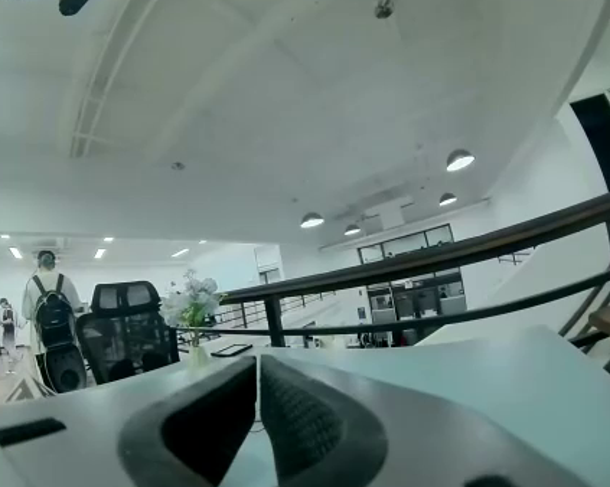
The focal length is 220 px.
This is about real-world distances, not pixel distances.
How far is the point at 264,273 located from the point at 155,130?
12.790ft

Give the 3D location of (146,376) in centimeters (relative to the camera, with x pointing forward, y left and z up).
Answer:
(57.1, 55.1, -49.1)

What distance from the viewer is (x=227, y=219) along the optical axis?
4092 mm

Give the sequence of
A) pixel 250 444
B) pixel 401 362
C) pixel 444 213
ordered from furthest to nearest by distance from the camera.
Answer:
pixel 444 213
pixel 401 362
pixel 250 444

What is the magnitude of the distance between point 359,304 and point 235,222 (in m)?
4.80

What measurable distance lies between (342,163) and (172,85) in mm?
3533

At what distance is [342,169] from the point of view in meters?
4.80

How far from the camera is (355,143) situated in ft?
13.34

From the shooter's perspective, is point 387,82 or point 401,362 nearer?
point 401,362

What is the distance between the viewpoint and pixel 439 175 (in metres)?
5.52

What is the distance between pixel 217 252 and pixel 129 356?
4.85 m

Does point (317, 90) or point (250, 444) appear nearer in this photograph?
point (250, 444)

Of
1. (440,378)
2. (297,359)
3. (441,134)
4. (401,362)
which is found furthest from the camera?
(441,134)

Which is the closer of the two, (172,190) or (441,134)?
(172,190)

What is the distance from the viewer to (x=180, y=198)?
3.33 meters

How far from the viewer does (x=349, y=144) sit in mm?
4082

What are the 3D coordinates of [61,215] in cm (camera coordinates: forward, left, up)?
(176.6, 317.4, 42.2)

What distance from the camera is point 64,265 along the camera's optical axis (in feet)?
10.91

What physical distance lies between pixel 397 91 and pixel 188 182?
12.403 ft

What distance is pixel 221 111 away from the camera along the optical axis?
2.64 meters

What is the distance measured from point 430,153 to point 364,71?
9.570ft

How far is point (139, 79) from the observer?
165.1 cm

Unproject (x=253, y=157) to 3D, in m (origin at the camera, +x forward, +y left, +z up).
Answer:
(3.777, 0.911, 1.594)
